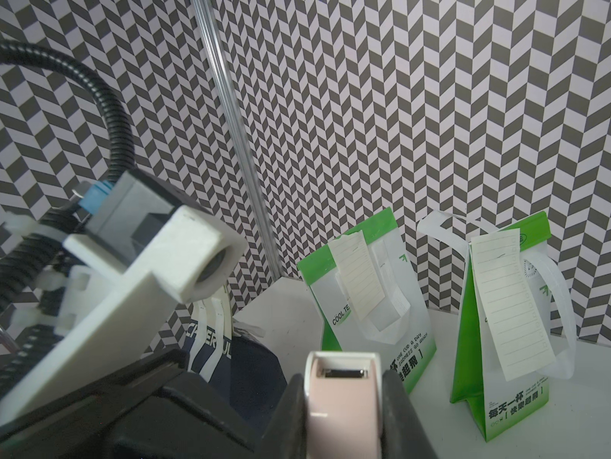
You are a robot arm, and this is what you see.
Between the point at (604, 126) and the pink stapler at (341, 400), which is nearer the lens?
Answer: The pink stapler at (341, 400)
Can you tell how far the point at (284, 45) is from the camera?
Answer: 0.562 meters
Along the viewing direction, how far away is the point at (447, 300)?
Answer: 0.528 meters
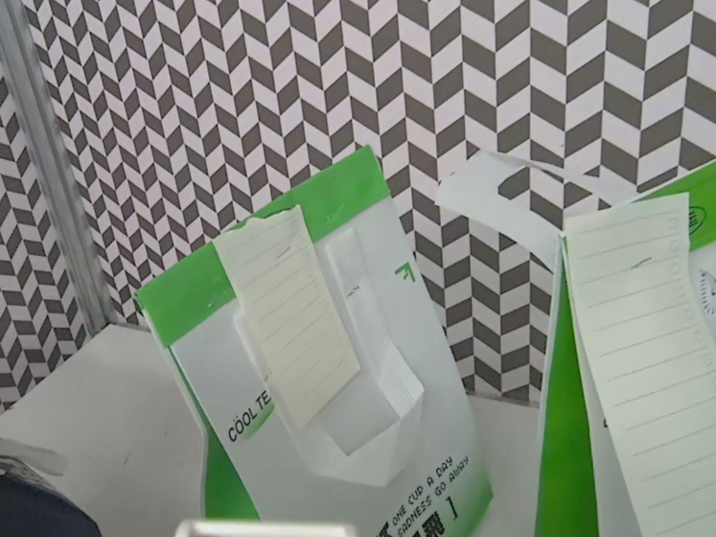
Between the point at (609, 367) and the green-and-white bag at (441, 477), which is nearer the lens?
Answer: The point at (609, 367)
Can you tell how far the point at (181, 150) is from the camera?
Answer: 0.649 meters
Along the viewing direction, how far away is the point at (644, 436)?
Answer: 0.308 meters
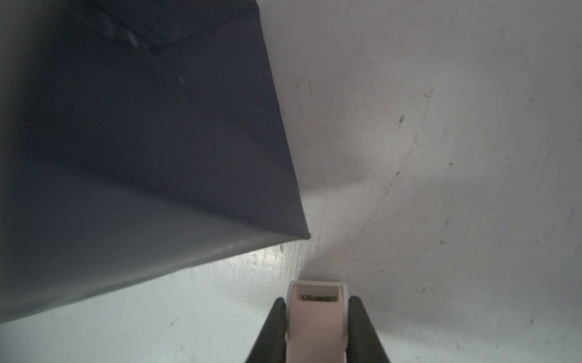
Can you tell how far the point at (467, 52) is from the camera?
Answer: 0.080 meters
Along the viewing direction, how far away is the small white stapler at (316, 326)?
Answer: 0.076 meters
